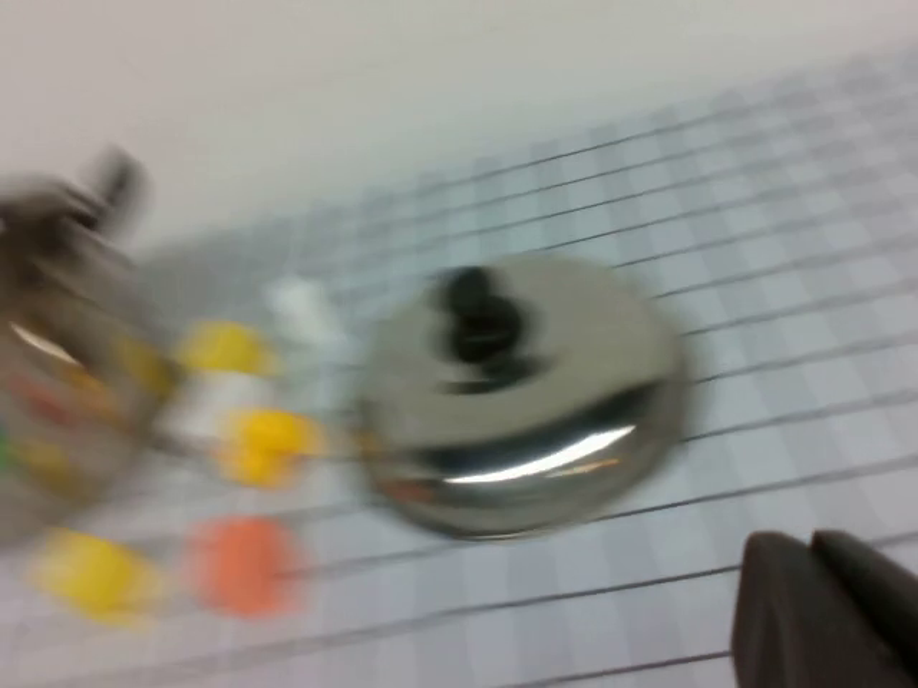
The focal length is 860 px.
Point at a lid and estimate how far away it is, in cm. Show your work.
Pixel: (524, 387)
Edges: (363, 432), (681, 355)
Span in the image = √((681 − 363)² + (432 − 355)²) = 327 px
Real span ≈ 18.1 cm
Depth = focal length × real span ÷ span in the image = 860 × 18.1 ÷ 327 = 47.6 cm
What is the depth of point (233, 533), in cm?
47.2
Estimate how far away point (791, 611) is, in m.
0.09
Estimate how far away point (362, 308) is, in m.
0.60
